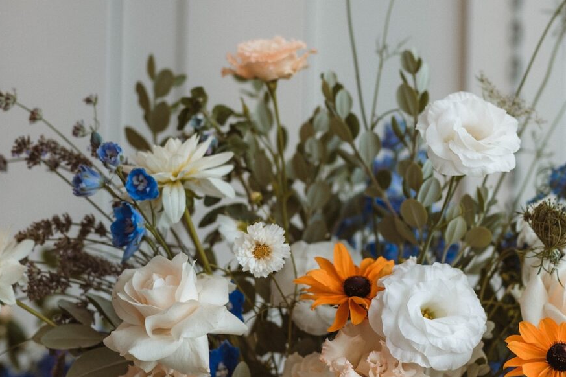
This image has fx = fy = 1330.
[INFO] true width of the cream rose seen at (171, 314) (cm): 9.8
